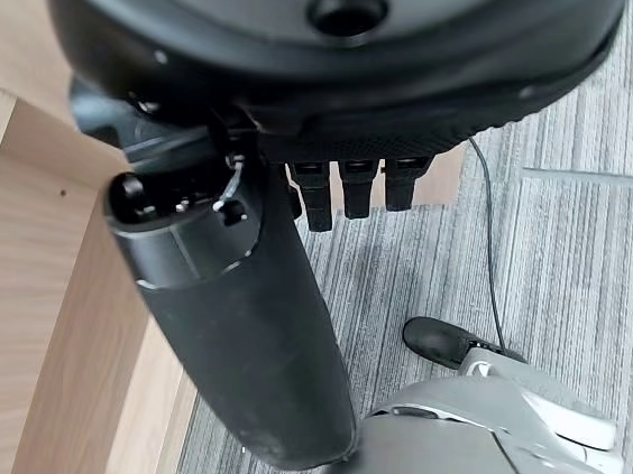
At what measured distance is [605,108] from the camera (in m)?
0.56

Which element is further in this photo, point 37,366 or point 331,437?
point 37,366

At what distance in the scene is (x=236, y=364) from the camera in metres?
0.08

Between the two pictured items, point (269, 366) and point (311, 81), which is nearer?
point (311, 81)

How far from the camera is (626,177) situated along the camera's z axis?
52.6 centimetres

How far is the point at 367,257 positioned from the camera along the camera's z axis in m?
0.60

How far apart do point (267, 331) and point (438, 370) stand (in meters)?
0.54

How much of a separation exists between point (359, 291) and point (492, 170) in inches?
11.95

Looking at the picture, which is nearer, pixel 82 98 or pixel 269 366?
pixel 82 98

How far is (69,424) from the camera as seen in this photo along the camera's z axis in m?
0.58

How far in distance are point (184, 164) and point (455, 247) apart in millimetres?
568

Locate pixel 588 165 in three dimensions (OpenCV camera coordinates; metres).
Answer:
(0.430, -0.113, 0.543)

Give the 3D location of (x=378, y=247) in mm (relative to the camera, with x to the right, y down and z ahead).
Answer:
(111, 18, 601)

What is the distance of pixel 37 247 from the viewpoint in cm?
56.8

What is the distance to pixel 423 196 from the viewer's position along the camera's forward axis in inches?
22.49

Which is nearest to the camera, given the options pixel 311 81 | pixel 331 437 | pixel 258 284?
pixel 311 81

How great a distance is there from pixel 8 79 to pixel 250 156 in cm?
35.3

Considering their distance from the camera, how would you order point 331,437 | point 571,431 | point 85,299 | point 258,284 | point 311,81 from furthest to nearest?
point 85,299, point 571,431, point 331,437, point 258,284, point 311,81

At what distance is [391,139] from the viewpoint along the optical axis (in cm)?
6.6

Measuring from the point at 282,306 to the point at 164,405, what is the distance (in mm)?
609

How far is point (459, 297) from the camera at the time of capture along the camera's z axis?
549 millimetres

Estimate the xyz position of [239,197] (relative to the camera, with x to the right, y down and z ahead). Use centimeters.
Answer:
(-1.4, -0.7, 6.2)
